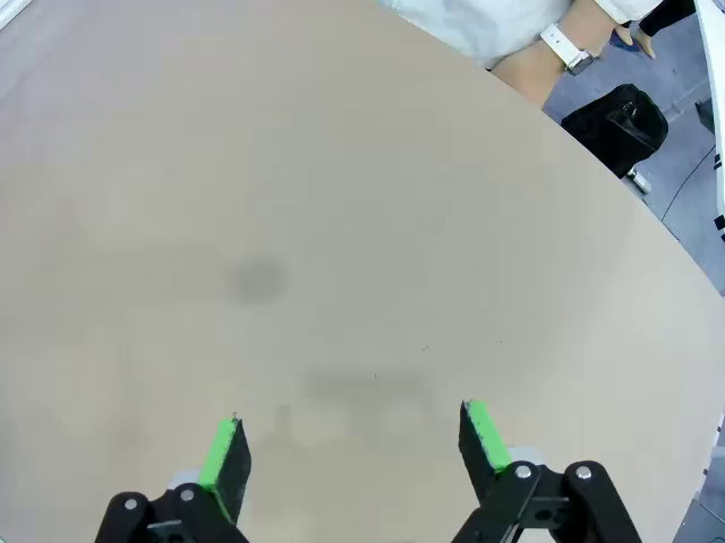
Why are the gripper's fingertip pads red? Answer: The fingertip pads are bright green, not red.
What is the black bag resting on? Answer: The grey floor
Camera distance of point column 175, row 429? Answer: 225 mm
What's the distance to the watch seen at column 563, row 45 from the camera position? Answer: 420 mm
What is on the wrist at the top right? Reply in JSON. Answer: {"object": "watch with a white strap"}
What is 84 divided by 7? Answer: It's 12
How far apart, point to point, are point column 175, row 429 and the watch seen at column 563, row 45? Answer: 575 mm
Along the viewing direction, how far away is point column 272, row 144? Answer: 273 mm
